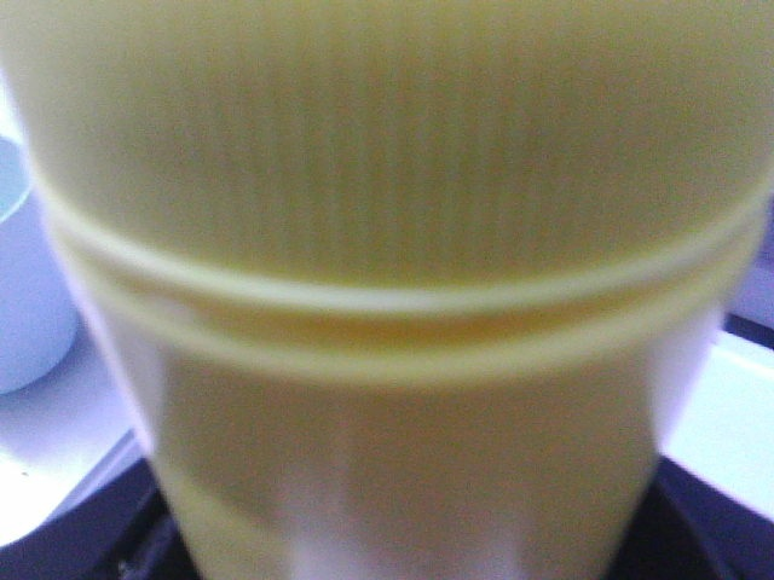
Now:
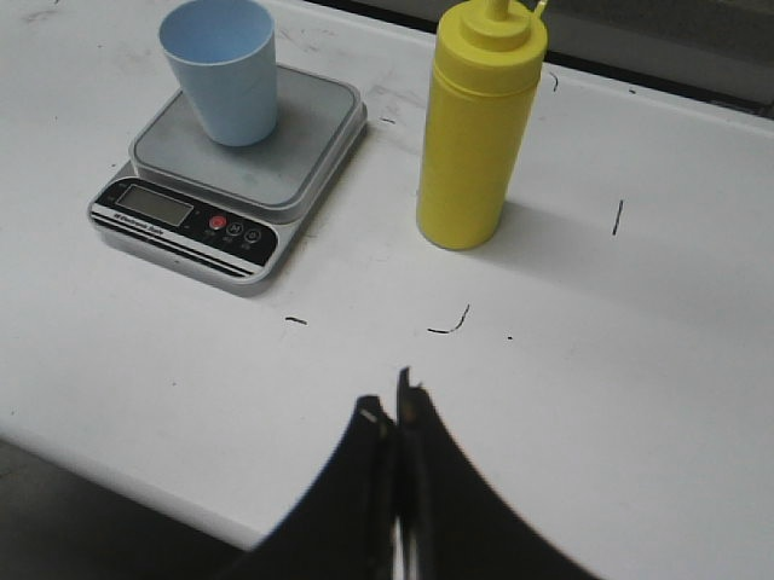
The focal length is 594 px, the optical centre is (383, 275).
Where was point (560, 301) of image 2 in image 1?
out of view
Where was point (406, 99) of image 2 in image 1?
hidden
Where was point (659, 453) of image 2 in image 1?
out of view
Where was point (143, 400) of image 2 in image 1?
out of view
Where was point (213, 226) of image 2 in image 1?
out of view
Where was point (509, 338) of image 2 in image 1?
out of view
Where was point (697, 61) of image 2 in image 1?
out of view
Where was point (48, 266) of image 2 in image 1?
out of view
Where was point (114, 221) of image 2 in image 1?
out of view
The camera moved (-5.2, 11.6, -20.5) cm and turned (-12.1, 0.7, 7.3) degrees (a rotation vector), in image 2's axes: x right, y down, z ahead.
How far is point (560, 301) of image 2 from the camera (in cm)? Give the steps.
Match in image 1: out of view, so can't triangulate
Estimated depth ≈ 42.3 cm
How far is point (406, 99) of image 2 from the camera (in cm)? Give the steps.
Match in image 1: hidden, so can't triangulate
Estimated depth ≈ 54.0 cm
